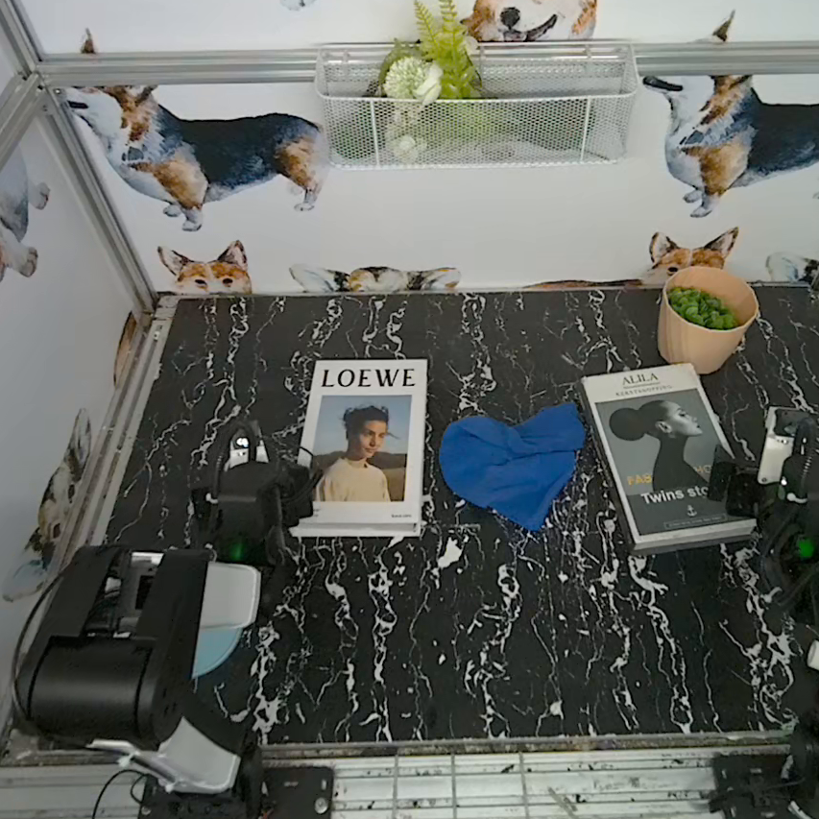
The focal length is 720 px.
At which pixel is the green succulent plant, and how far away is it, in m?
(702, 307), 1.062 m
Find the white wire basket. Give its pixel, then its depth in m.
(577, 101), 0.856 m
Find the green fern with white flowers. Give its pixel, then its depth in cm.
(440, 65), 83.1 cm
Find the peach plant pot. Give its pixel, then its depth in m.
(706, 314), 1.057 m
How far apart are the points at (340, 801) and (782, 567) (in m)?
0.527
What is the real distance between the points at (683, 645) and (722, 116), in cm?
72.8
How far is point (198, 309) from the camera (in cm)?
123.3
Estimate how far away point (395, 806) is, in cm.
76.4
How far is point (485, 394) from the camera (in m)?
1.110
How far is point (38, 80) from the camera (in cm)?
92.9
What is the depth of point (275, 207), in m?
1.139
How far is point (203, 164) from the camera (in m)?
1.079
